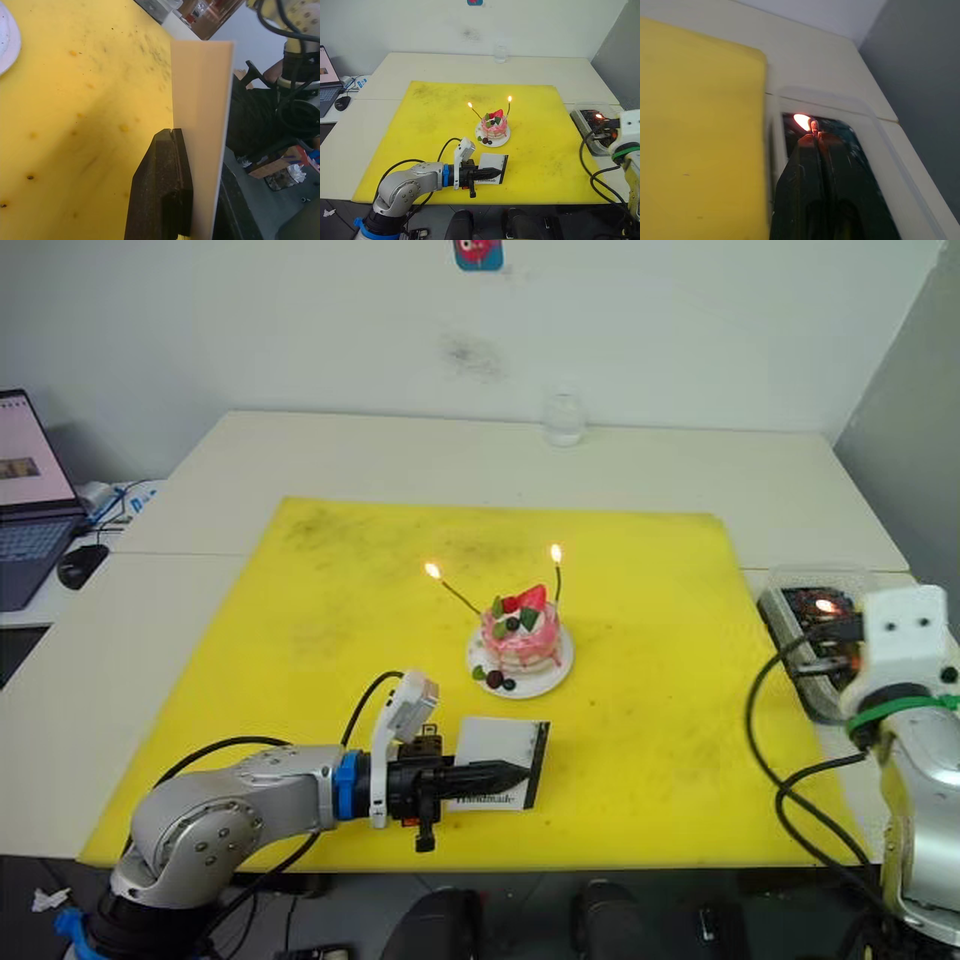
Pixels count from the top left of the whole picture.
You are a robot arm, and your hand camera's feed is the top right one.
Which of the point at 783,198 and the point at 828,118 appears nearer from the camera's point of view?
the point at 783,198

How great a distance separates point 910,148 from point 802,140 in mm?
354

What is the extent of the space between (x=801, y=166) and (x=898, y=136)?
369 mm

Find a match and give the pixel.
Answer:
(814, 125)

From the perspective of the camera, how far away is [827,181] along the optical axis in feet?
0.210

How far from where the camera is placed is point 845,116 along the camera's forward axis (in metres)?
0.306

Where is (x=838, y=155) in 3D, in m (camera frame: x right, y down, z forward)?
(0.014, 0.014, 0.072)

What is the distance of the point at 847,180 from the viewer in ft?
0.207

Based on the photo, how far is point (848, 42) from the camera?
2.154 ft

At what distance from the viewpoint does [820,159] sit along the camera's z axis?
0.242ft

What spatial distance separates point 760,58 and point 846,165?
325mm

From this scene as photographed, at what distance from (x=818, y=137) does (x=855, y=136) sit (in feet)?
0.737

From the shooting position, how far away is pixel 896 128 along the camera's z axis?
0.398 meters

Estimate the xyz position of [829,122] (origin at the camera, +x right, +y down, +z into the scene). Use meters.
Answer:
(0.046, 0.006, 0.296)

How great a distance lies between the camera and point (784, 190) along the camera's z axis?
6.2cm

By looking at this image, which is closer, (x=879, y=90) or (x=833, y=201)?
(x=833, y=201)

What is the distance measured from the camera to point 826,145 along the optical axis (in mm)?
77

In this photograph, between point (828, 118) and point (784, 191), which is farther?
point (828, 118)
